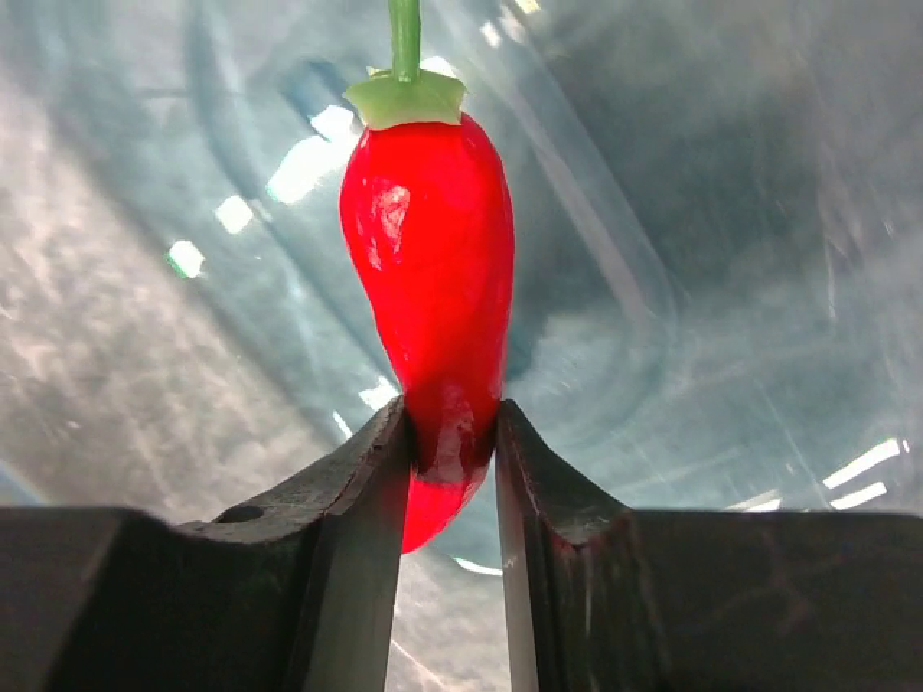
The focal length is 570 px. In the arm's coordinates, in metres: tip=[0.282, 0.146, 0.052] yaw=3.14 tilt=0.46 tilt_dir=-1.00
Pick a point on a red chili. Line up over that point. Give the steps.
Red chili: at (424, 198)
Spot straight below the gripper: (452, 413)
Offset right in the image ≈ 0.006 m, after correcting for the viewing angle (in raw pixels, the point is left of the landing spot)
Offset up in the image ≈ 0.064 m
Image right, in the arm's axes = (cos(yaw), sin(yaw)) = (cos(3.14), sin(3.14)) = (-1.000, 0.002)
Image up, in the arm's axes = (-sin(yaw), cos(yaw)) = (-0.002, -1.000)
Move = offset right * image right + offset up * image up = 0.006 * (-1.000, 0.002) + 0.064 * (-0.002, -1.000) = (-0.006, -0.064) m
Target = tip + move = (0.282, 0.146) + (-0.006, -0.064) = (0.276, 0.082) m
Distance to move = sqrt((-0.006)^2 + (-0.064)^2) = 0.064 m
Lined up already (within 0.02 m)? 0.064 >= 0.02, so no
